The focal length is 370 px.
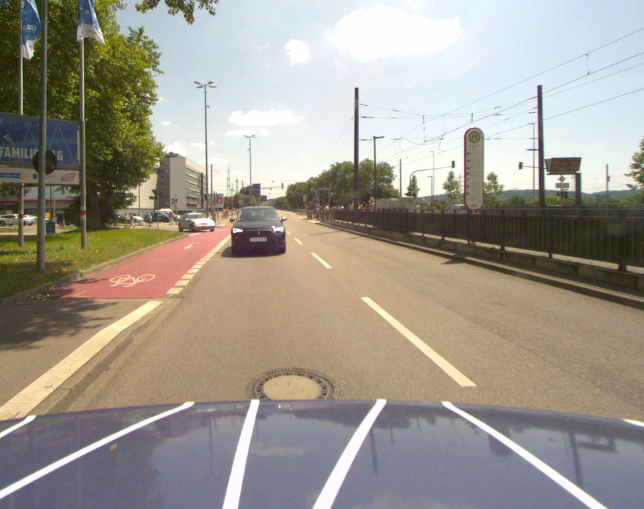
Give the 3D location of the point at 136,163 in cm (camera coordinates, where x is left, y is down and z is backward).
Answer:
(1417, -688, -2581)

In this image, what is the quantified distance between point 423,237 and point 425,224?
1.47 ft

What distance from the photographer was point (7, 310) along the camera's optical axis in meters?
5.55

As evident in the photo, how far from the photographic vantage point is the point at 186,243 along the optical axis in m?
17.5

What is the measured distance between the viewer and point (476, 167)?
1088cm

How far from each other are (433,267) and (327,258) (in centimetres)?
330

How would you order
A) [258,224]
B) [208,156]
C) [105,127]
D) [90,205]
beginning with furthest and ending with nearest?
[208,156], [90,205], [105,127], [258,224]

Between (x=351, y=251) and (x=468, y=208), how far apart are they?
433cm

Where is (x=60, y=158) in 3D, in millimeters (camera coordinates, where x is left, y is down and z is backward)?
(8372, -2996, -10373)

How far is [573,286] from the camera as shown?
24.5ft

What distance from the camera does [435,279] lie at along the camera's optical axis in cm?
898

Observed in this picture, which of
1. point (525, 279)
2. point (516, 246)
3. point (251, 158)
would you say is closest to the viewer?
point (525, 279)

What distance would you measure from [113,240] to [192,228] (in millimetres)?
9642

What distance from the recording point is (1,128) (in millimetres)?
9195

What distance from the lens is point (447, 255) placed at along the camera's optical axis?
11.7 meters

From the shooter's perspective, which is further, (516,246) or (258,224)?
(258,224)

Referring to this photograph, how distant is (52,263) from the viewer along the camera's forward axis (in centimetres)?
896

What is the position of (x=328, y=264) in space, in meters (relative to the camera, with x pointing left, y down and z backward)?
(-0.09, 0.27, -11.03)

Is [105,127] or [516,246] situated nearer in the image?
[516,246]

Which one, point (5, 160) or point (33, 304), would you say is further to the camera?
point (5, 160)

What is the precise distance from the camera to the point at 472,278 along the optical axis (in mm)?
9053

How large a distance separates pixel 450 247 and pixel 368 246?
4.28 m

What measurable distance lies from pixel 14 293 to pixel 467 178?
435 inches
